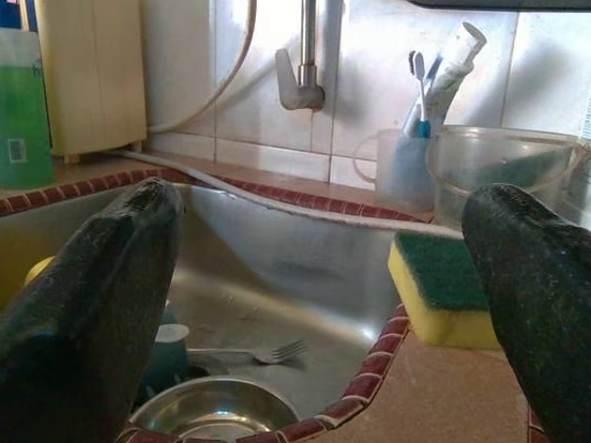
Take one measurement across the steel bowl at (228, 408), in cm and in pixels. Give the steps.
Actual size: about 12.1 cm
Edges: (146, 403), (294, 412)
Size in pixels = sqrt((294 - 146)^2 + (412 - 403)^2) = 148 px
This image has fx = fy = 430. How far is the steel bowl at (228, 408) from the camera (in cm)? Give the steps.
Distance from the camera = focal length * actual size / size in pixels = 430 * 12.1 / 148 = 35.2 cm
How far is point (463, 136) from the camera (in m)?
0.365
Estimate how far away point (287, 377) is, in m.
0.436
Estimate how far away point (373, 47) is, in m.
0.499
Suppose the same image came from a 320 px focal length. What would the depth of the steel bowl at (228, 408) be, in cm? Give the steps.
Distance from the camera = focal length * actual size / size in pixels = 320 * 12.1 / 148 = 26.2 cm
